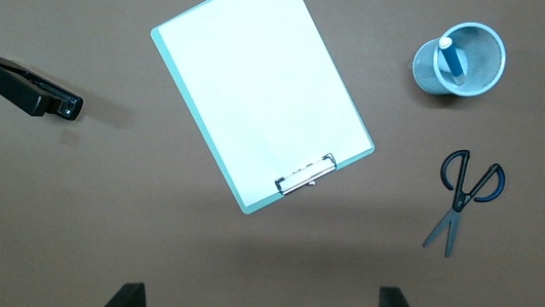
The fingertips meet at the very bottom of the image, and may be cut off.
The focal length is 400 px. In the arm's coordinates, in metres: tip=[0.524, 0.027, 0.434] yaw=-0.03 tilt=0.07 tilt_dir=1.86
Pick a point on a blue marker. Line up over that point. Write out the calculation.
Blue marker: pixel (448, 47)
Going straight down, the gripper lands at: (288, 176)
Gap right in the image: about 0.200 m
Gap up in the image: about 0.169 m
Image right, in the arm's axes = (cos(yaw), sin(yaw)) = (cos(-0.03), sin(-0.03)) = (1.000, -0.030)
Image up, in the arm's axes = (-sin(yaw), cos(yaw)) = (0.030, 1.000)
Move = gap right * image right + gap up * image up = 0.200 * (1.000, -0.030) + 0.169 * (0.030, 1.000) = (0.205, 0.163) m
New position = tip + move = (0.524, 0.027) + (0.205, 0.163) = (0.729, 0.190) m
Length of the move = sqrt(0.205^2 + 0.163^2) = 0.262 m
Lined up before the move (within 0.02 m)? 0.262 >= 0.02, so no
